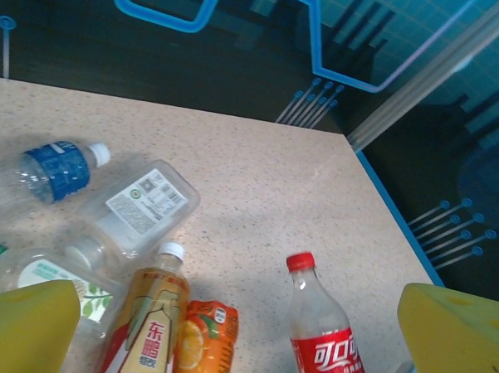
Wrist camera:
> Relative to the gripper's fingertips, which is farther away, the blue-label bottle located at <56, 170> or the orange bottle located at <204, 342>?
The blue-label bottle
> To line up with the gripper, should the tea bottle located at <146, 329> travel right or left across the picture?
Right
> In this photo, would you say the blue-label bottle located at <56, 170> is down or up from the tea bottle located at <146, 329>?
Up
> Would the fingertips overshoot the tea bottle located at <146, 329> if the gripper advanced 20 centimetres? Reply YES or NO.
YES
